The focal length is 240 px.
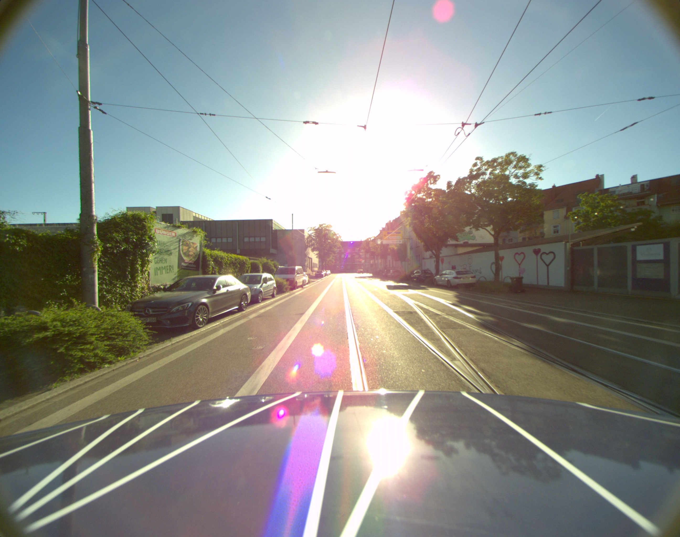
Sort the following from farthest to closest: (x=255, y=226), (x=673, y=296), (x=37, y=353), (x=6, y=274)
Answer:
1. (x=255, y=226)
2. (x=673, y=296)
3. (x=6, y=274)
4. (x=37, y=353)

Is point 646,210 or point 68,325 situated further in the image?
point 646,210

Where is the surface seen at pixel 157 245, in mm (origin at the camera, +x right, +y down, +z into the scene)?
(-7691, -1059, 9987)

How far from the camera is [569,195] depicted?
174ft

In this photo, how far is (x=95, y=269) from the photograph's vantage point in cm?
713

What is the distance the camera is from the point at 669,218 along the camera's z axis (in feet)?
136

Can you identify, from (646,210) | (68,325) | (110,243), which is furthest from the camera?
(646,210)

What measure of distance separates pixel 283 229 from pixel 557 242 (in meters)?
53.3

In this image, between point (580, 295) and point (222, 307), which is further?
point (580, 295)

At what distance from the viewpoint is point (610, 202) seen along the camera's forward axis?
3844cm

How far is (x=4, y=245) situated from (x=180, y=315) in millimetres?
3866

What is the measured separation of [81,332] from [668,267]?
17668mm

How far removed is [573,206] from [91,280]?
72.3 m

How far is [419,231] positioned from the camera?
77.7 feet

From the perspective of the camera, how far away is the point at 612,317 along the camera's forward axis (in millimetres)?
7716

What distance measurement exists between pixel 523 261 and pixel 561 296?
190 inches

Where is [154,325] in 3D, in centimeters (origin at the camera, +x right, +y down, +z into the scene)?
(-451, 130, 577)

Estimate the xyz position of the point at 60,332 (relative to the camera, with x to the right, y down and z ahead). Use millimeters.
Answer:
(-4610, 1008, 3925)

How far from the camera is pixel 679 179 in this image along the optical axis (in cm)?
4312

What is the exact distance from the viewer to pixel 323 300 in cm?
1278

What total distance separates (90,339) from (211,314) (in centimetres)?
318

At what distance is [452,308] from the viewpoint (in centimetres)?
974
